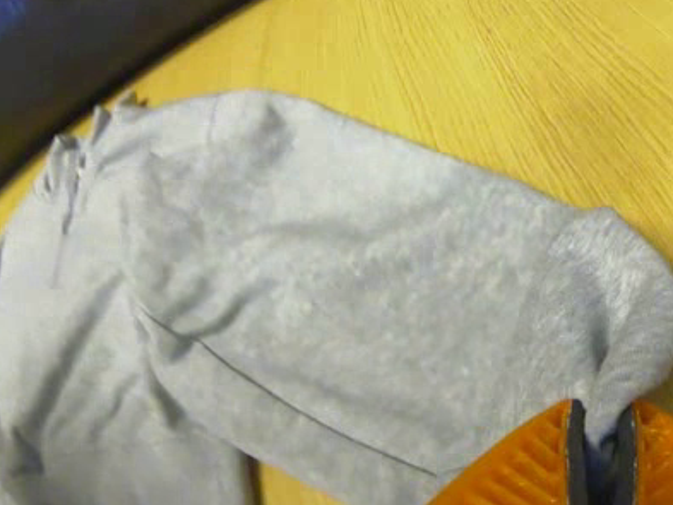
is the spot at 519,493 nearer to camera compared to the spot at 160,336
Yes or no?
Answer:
Yes
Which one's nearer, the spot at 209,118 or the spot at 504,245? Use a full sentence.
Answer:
When the spot at 209,118 and the spot at 504,245 are compared by distance to the camera, the closer is the spot at 504,245.
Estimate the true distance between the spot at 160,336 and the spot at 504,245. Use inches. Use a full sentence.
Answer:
A straight line from the spot at 160,336 to the spot at 504,245 would be 7.9 in long.
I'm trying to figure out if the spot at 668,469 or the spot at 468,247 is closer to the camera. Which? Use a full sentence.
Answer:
Looking at the spot at 668,469 and the spot at 468,247, what sits nearer the lens is the spot at 668,469.
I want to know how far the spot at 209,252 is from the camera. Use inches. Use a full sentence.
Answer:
The spot at 209,252 is at a depth of 12.6 in.
